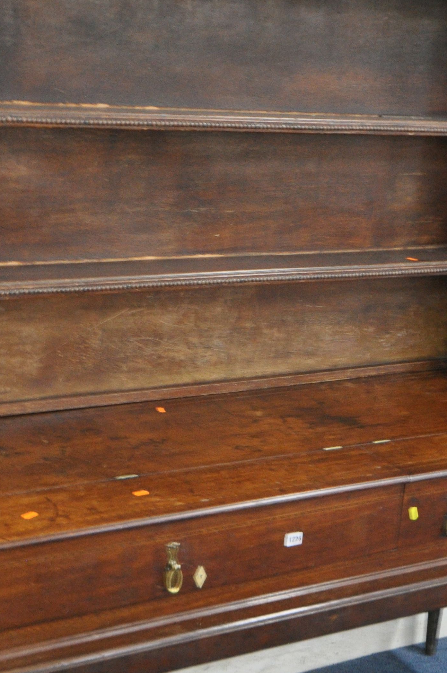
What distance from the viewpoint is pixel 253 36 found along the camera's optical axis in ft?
7.13

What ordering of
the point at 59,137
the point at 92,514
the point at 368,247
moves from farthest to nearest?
the point at 368,247 → the point at 59,137 → the point at 92,514

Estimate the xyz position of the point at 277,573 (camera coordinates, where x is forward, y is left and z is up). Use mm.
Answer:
(1881, -97, -430)

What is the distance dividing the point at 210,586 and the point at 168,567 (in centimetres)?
10

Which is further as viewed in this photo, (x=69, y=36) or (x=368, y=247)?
(x=368, y=247)

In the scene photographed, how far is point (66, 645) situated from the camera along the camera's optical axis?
5.56ft

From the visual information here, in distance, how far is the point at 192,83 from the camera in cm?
214

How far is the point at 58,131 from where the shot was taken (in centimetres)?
203

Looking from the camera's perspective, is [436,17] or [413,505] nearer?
[413,505]

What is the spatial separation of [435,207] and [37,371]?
1030 mm

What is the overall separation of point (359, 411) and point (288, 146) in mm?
602

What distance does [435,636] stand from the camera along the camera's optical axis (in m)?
2.85

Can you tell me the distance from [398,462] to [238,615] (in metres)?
0.43

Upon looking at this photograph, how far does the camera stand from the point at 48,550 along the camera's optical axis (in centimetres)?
164

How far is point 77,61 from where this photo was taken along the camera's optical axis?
6.60 ft

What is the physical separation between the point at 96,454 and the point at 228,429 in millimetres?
308

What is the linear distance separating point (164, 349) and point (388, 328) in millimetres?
588

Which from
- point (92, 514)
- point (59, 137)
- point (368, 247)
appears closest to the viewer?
point (92, 514)

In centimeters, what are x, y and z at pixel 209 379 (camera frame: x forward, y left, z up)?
(233, 3, -10)

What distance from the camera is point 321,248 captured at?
7.81ft

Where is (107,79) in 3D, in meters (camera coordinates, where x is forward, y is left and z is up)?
(2.05, 0.23, 0.51)

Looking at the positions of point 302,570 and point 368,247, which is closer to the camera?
point 302,570

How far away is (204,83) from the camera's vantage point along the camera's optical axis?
7.06 feet
